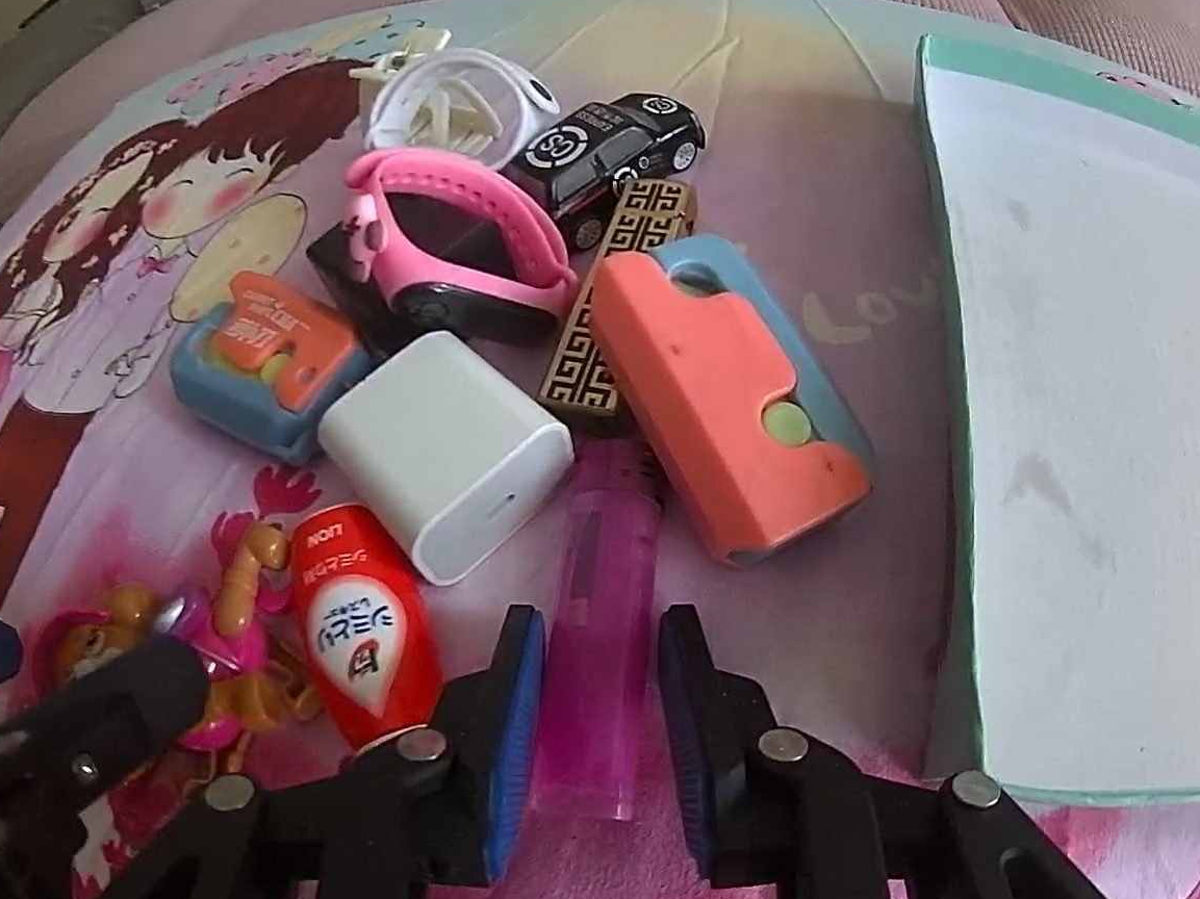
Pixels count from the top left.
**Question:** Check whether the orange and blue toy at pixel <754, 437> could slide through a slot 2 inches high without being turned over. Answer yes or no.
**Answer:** yes

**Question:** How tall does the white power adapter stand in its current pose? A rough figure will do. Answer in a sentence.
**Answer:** It's 1 inch tall.

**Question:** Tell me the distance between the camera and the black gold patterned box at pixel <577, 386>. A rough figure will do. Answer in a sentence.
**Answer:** I'd estimate 6 inches.

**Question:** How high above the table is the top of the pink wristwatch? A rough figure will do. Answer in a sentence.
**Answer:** It reaches 2 inches.

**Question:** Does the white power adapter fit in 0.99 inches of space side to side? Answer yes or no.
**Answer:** no

